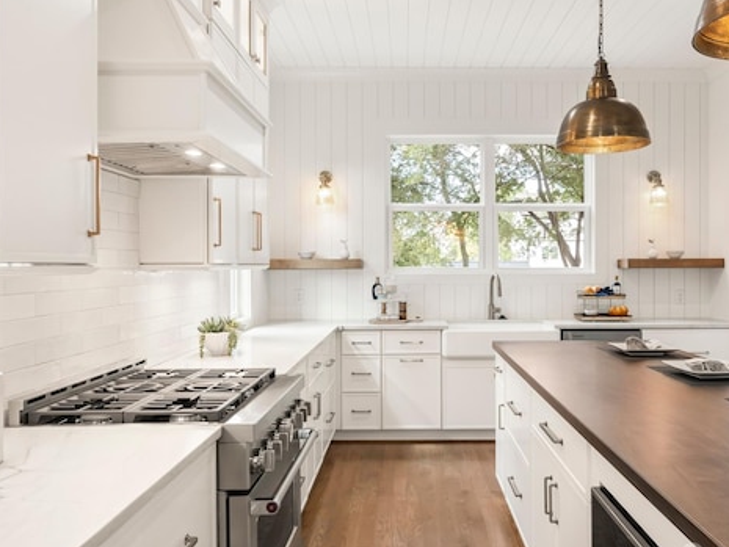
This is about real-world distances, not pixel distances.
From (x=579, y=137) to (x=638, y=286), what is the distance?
3.00 meters

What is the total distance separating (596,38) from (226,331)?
3191mm

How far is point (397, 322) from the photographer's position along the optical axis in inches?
177

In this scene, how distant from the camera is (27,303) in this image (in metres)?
1.91

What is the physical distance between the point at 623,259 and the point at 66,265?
4.33 meters

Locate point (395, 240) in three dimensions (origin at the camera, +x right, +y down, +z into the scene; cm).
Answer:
(28, -28, 497)

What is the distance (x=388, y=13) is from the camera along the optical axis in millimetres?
3696

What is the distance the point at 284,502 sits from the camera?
2023mm

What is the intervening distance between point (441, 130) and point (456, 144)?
0.23 metres

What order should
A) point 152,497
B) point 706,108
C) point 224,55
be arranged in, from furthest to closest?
point 706,108 → point 224,55 → point 152,497

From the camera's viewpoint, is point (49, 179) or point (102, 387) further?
point (102, 387)

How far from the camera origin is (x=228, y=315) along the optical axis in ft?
12.9

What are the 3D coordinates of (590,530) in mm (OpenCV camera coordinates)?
(596, 679, 1490)

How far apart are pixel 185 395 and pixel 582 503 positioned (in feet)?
4.20

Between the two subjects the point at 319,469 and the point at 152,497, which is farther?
the point at 319,469

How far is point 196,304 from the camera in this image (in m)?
3.35

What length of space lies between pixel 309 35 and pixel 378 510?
3140 millimetres

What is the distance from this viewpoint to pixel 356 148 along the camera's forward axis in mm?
4855

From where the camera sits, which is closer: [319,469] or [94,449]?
[94,449]

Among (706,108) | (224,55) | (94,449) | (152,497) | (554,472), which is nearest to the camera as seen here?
(152,497)

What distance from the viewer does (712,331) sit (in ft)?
13.7

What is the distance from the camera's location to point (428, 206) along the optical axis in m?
4.91

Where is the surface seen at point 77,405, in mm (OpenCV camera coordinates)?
(-886, 409, 1882)
